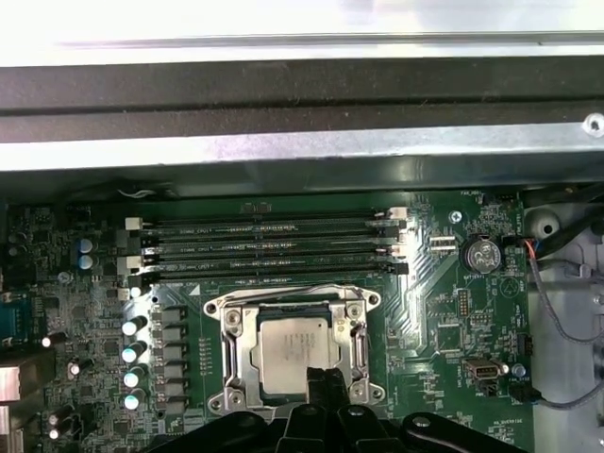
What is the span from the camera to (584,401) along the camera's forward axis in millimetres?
236

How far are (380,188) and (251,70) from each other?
0.152m

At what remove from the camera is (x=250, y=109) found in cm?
6.9

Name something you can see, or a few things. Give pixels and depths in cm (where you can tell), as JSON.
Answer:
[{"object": "cpu cover", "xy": [246, 357], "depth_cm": 21.0}, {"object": "coin battery", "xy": [483, 253], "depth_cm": 21.9}, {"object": "thin wire lever", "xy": [275, 295]}]

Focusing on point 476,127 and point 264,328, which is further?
point 264,328

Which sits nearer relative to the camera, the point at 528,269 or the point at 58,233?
the point at 58,233

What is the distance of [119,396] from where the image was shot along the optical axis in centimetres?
21.2

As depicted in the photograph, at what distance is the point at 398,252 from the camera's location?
0.206 m

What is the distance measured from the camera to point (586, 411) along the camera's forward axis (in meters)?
0.241

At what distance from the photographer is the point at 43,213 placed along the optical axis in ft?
0.693

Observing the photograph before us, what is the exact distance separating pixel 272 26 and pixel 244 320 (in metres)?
0.185

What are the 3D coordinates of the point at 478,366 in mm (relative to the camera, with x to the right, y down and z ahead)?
(101, 78, 211)

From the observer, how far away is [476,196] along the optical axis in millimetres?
225

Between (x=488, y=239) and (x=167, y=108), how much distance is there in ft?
0.667

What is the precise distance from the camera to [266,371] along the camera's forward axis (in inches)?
8.25

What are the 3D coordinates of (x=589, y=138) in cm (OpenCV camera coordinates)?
(5.7, -1.8, 7.4)

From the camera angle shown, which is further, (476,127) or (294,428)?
(294,428)

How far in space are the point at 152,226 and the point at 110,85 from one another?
0.501ft
